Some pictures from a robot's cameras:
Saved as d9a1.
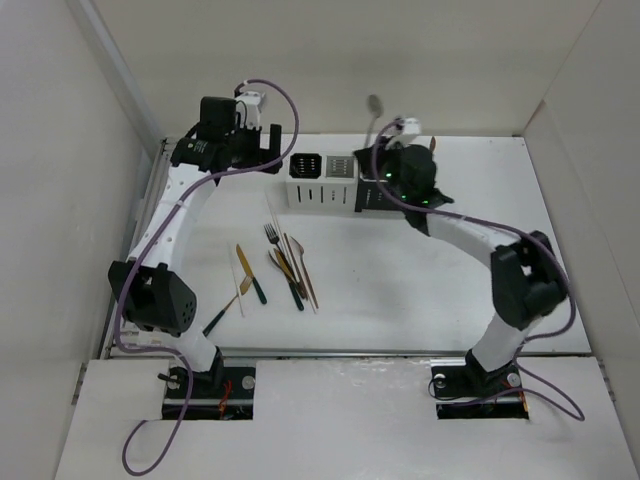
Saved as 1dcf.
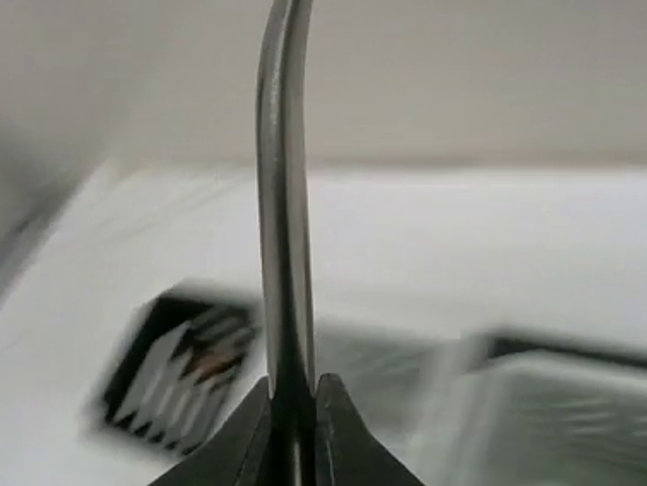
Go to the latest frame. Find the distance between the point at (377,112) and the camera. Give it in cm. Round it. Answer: That's 51 centimeters.
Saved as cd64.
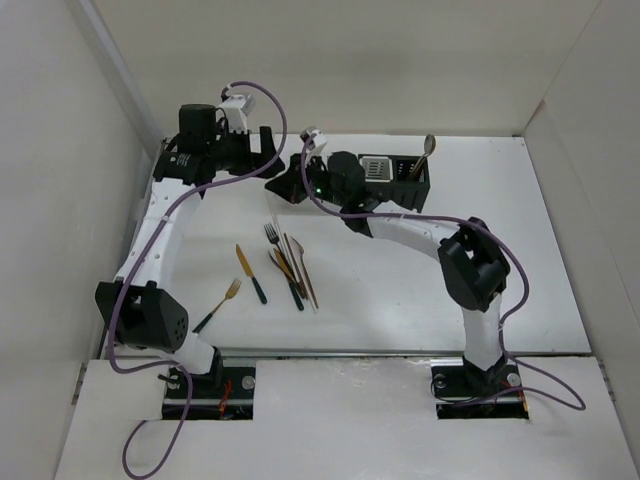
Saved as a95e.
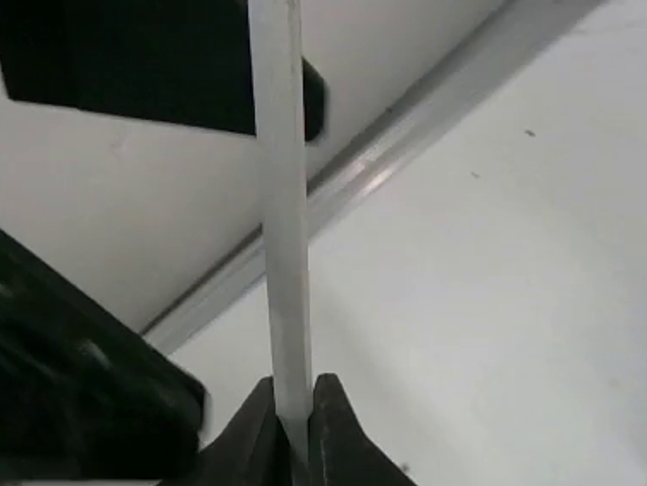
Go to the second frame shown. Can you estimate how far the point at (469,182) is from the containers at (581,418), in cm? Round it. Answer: Around 26 centimeters.
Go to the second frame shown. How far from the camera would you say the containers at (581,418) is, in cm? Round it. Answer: The containers at (581,418) sits about 26 centimeters away.
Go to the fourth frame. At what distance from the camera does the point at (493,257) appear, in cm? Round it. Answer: Roughly 44 centimeters from the viewpoint.
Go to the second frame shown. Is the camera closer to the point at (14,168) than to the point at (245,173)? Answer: no
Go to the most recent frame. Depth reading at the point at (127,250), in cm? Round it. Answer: Maybe 63 centimeters.
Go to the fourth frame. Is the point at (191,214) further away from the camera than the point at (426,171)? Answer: yes
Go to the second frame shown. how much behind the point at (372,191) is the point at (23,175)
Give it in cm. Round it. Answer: Close to 33 centimeters.
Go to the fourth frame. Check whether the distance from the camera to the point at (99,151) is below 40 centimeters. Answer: no
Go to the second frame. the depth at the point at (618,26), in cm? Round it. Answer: Looks like 38 centimeters.
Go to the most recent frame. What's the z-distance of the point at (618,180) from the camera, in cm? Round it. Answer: Close to 42 centimeters.
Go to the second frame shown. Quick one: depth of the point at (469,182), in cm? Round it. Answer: It's about 50 centimeters away.
